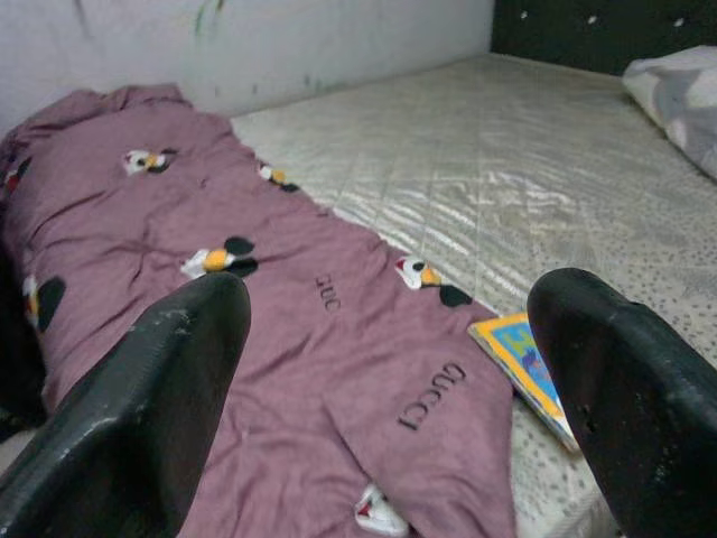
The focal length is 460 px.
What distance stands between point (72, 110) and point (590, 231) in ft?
3.771

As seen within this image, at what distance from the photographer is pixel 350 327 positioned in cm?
57.9

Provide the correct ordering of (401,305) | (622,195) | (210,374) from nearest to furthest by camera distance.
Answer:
1. (210,374)
2. (401,305)
3. (622,195)

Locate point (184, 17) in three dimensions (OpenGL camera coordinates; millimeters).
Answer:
(-467, 660, -1186)

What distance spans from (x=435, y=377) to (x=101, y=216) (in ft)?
2.264

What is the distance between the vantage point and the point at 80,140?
101.2cm

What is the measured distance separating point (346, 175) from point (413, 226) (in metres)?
0.259

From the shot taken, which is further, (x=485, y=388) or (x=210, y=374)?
(x=485, y=388)

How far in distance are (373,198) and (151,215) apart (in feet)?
1.359

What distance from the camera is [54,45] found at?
1.053 metres

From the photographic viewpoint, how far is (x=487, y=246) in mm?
752

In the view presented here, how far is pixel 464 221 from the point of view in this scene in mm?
818

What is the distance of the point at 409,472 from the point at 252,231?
1.695 ft

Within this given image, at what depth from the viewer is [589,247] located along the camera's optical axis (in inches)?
28.89

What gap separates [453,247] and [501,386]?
31.5 centimetres

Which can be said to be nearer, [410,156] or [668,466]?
[668,466]

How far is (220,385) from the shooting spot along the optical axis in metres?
0.089

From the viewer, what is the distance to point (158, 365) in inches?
2.50

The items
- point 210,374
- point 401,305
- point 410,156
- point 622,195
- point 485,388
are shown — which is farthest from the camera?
point 410,156

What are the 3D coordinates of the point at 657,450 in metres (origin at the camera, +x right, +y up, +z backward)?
(0.041, -0.025, -0.063)

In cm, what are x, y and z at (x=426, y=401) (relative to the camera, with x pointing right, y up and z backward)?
(6.2, -12.9, -44.7)

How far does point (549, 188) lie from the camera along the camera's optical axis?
899 millimetres

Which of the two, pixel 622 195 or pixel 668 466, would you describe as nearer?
pixel 668 466
